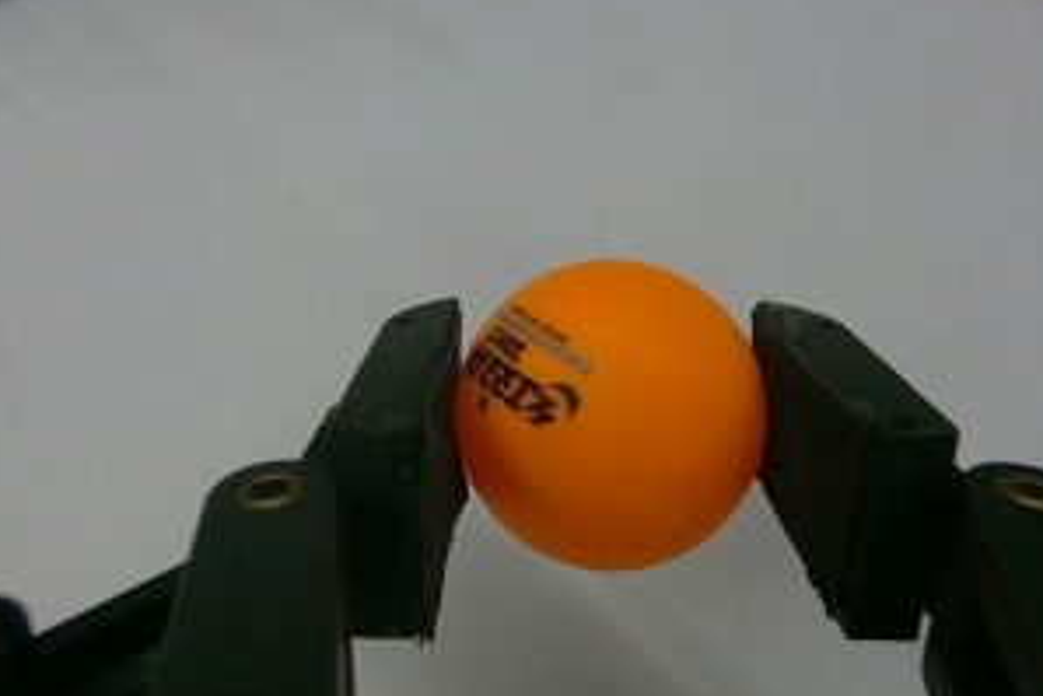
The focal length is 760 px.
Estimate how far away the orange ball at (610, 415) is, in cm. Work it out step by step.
Physical span ≈ 3.6 cm
Endpoints: (610, 260), (610, 568)
Apparent span = 568 − 260 = 308 px
Distance from the camera = focal length × physical span ÷ apparent span = 760 × 3.6 ÷ 308 = 8.9 cm
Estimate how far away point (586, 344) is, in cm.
8.6
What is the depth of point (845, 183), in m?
0.210
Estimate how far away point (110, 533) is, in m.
0.155
